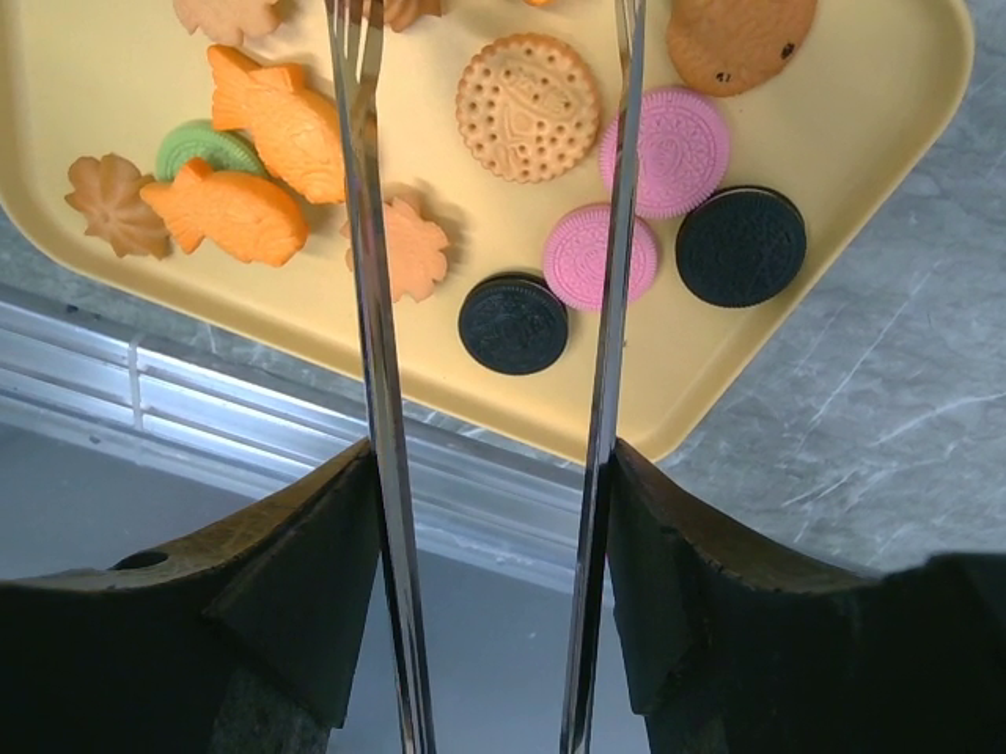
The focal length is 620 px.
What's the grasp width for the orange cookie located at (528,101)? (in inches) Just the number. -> 1.9
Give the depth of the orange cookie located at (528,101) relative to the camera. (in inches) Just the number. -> 8.0
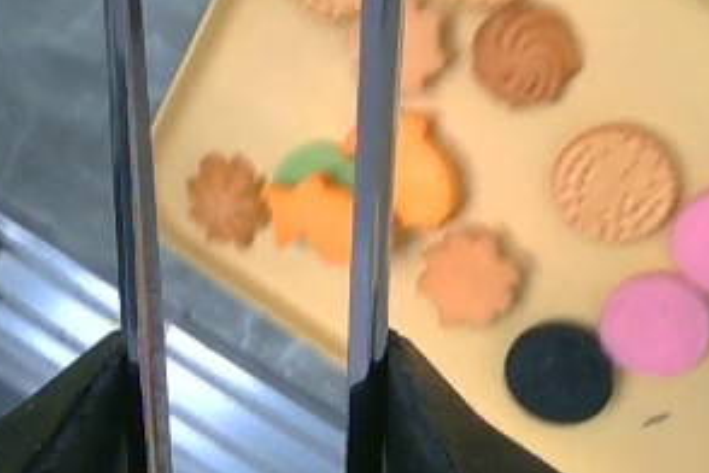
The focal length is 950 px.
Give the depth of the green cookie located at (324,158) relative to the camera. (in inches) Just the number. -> 16.5
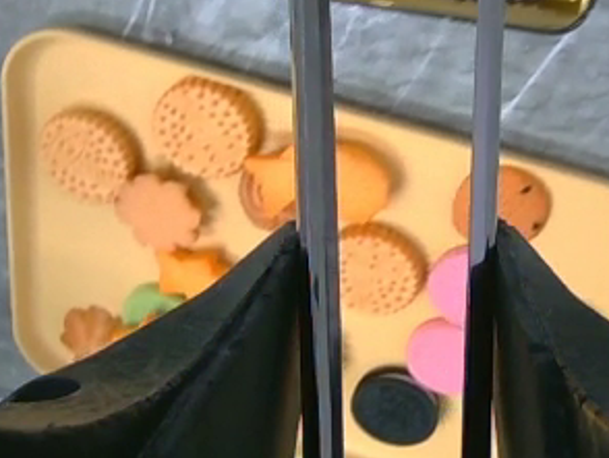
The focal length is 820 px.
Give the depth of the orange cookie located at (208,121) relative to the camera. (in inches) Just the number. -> 14.1
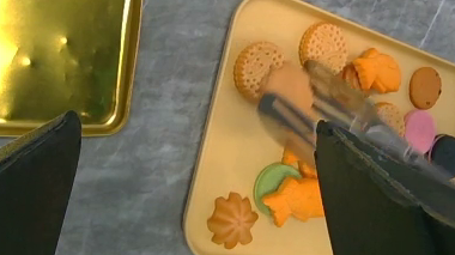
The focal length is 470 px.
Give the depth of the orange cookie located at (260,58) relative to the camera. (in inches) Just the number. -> 14.7
